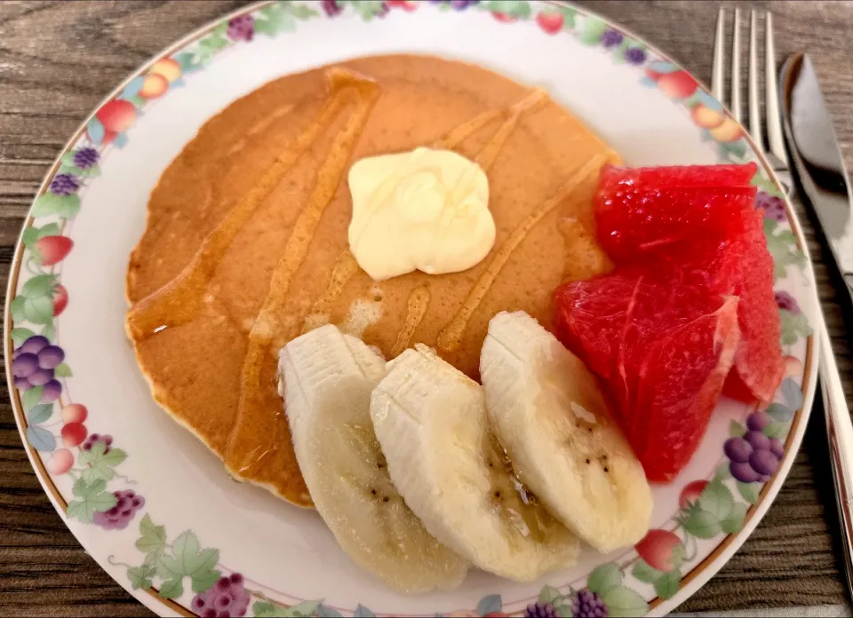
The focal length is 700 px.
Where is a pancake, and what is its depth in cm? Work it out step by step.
Location: (300, 261)
Endpoints: (137, 350), (570, 115)
Span in the image = √((570 - 137)² + (350 - 115)²) = 493 px
Actual span ≈ 13.0 cm
Depth = focal length · actual span / span in the image = 700 · 13.0 / 493 = 18.5 cm
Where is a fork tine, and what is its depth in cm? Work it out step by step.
Location: (771, 93)
Endpoints: (768, 11), (782, 162)
Span in the image = √((782 - 768)² + (162 - 11)²) = 152 px
Actual span ≈ 4.6 cm
Depth = focal length · actual span / span in the image = 700 · 4.6 / 152 = 21.2 cm
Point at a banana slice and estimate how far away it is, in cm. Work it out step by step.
Location: (356, 463)
Endpoints: (300, 338), (412, 591)
Span in the image = √((412 - 300)² + (591 - 338)²) = 277 px
Actual span ≈ 6.0 cm
Depth = focal length · actual span / span in the image = 700 · 6.0 / 277 = 15.2 cm
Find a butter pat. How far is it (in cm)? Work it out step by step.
Location: (419, 212)
Endpoints: (354, 216), (490, 212)
Span in the image = √((490 - 354)² + (216 - 212)²) = 136 px
Actual span ≈ 3.6 cm
Depth = focal length · actual span / span in the image = 700 · 3.6 / 136 = 18.5 cm
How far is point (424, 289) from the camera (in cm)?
18.3
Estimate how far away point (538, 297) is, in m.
0.183
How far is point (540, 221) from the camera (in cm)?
19.1
